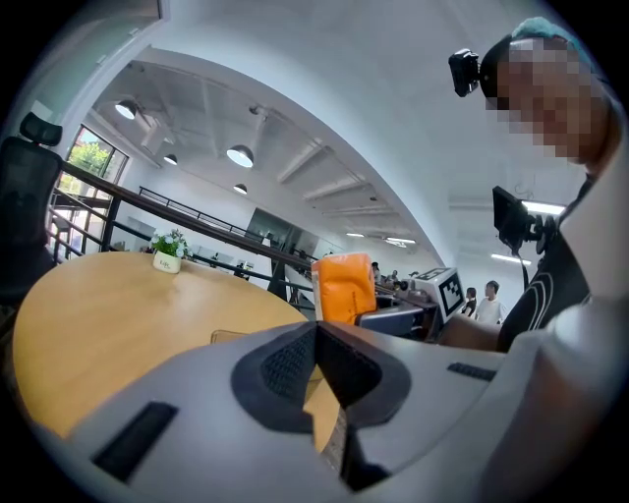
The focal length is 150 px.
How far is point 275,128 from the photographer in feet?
8.93

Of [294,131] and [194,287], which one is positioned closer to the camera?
[194,287]

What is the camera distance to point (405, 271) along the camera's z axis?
15.411 ft

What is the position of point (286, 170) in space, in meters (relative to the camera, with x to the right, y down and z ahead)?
(-0.910, -2.590, 4.414)

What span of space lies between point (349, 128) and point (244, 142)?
3.80 meters

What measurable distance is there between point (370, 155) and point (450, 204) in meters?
2.85

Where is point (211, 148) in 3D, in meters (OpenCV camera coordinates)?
(-3.503, -3.470, 3.864)

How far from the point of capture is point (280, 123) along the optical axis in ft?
8.34

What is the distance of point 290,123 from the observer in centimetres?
247.2

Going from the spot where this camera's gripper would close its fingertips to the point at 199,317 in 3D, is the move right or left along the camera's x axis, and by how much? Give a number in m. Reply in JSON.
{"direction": "left", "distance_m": 0.339}

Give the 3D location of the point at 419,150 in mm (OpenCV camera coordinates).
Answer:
(1550, -1483, 1686)

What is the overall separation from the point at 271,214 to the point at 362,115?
5.00 m

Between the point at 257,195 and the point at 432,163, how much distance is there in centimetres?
527.9

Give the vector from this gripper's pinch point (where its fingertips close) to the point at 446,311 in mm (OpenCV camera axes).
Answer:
(174, 32, 46)

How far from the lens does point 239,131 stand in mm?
2947

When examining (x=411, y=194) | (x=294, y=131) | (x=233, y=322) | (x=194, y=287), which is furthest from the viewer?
(x=294, y=131)

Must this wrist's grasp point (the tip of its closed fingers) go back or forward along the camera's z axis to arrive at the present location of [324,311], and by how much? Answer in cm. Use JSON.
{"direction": "forward", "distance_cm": 5.5}

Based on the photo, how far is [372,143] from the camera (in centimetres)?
122.2

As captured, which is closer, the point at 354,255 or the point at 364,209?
the point at 354,255

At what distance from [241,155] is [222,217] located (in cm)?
376.6

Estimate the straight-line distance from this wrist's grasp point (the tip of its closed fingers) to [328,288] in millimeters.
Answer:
58

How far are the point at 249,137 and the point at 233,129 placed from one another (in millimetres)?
466

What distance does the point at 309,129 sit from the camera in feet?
3.39

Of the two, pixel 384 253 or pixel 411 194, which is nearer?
pixel 411 194

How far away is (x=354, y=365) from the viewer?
0.06 metres

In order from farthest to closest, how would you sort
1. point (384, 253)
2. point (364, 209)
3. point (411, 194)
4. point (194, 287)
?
point (384, 253)
point (364, 209)
point (411, 194)
point (194, 287)

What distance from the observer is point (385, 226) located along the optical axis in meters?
4.93
